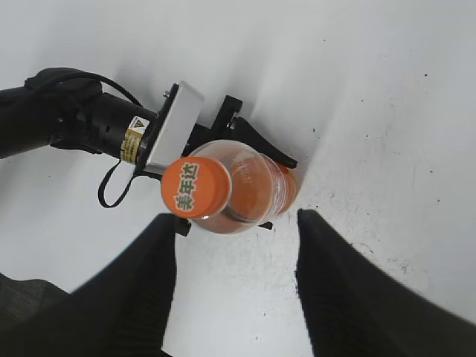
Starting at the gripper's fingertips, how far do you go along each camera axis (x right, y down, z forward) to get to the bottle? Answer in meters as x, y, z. (-0.005, -0.014, 0.054)
